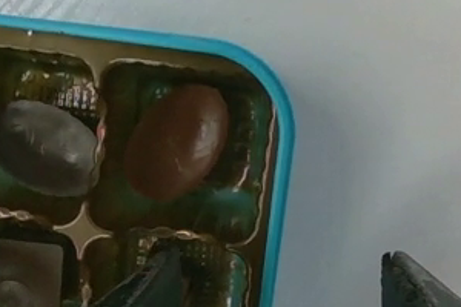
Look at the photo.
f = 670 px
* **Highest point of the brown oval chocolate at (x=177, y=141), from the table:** 4.5 cm
